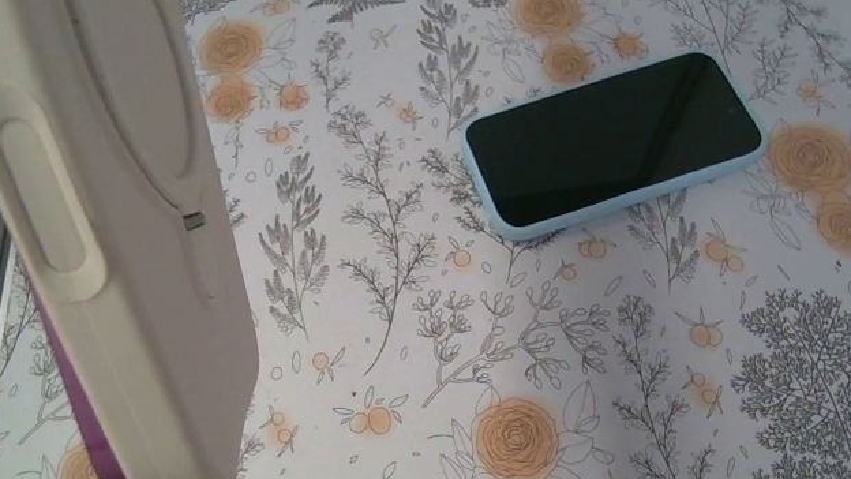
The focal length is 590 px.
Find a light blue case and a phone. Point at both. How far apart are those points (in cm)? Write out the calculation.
Light blue case: pixel (598, 209), depth: about 30.0 cm
Phone: pixel (602, 146), depth: about 30.8 cm
Offset in the image plane: about 3.5 cm
Depth offset = 30.8 - 30.0 = 0.8 cm
Total distance = sqrt(offset in the image plane^2 + depth offset^2) = sqrt(3.5^2 + 0.8^2) = 3.6 cm
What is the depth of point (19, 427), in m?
0.29
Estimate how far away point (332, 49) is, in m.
0.36
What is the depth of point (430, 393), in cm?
28.5
